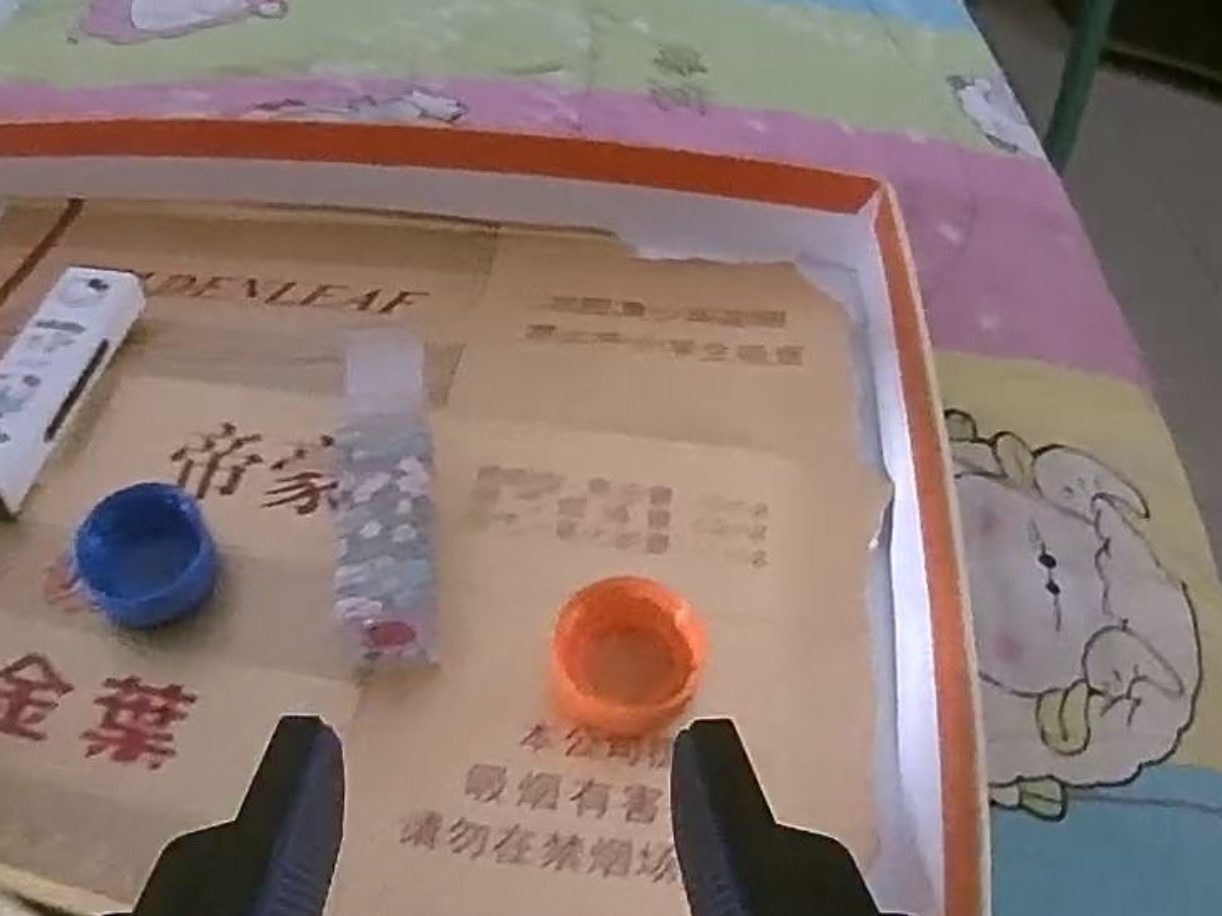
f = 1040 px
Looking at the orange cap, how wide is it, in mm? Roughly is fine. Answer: 30
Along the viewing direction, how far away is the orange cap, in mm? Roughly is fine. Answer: 201
